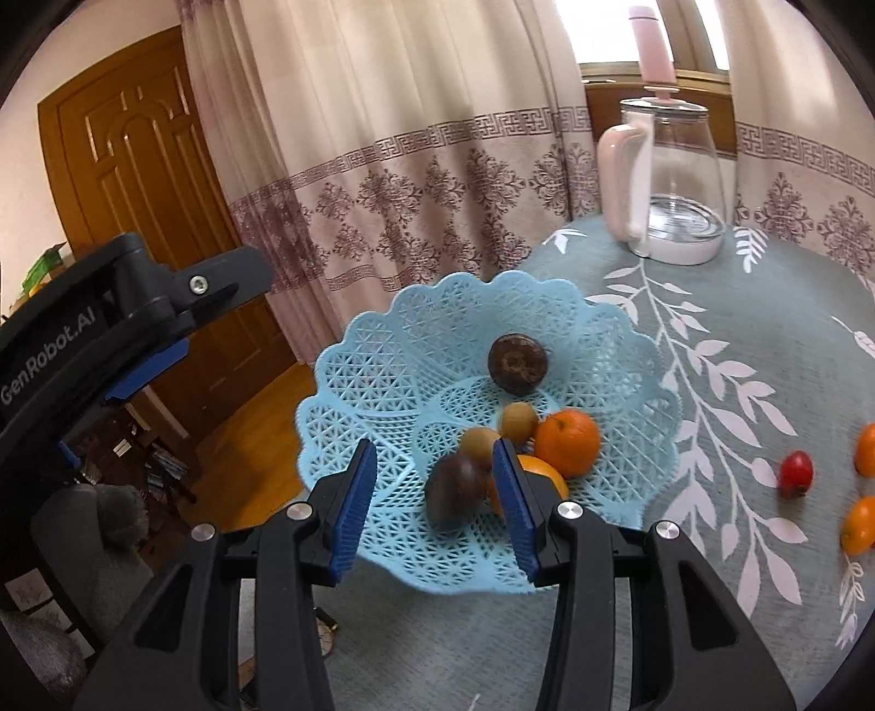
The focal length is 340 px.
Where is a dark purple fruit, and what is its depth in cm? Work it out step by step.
Pixel: (518, 359)
Edge pixels: (491, 347), (542, 379)
Apparent span = √((542 - 491)² + (379 - 347)²) = 60 px
Physical span ≈ 4.3 cm
Distance = focal length · physical span / apparent span = 340 · 4.3 / 60 = 24.4 cm
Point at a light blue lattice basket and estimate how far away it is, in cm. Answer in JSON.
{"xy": [405, 381], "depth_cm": 25.1}
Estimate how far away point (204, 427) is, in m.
1.481
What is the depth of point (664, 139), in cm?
23.8
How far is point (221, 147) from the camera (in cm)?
93.4
